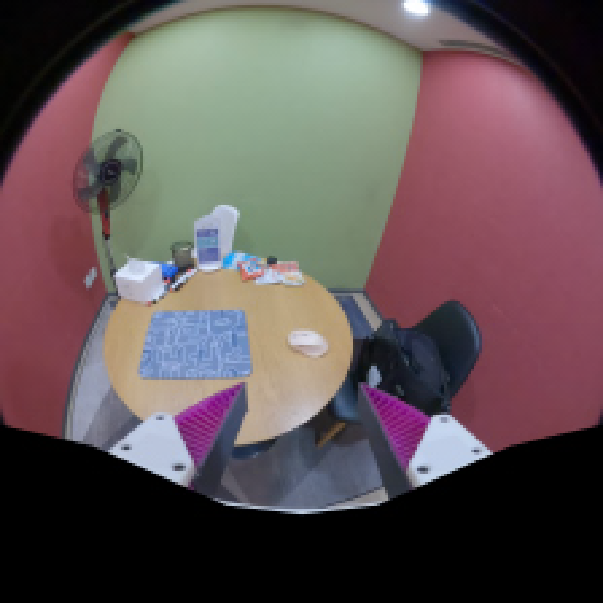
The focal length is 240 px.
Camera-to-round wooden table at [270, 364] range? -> Around 58.0 centimeters.
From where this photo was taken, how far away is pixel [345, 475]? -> Around 93.3 centimeters.
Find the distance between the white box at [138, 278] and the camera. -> Around 61.0 centimeters.
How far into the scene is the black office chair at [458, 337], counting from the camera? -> Around 78.3 centimeters.
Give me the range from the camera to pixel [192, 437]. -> Around 8.6 centimeters.
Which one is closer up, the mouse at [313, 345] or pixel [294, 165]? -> The mouse at [313, 345].
